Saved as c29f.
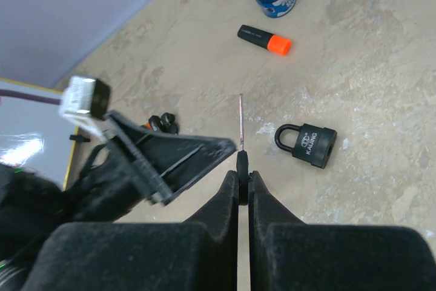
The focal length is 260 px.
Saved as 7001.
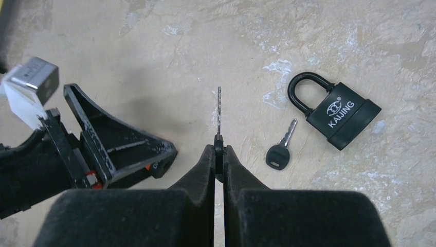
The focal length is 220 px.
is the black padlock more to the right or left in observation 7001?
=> right
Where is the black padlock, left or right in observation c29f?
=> right
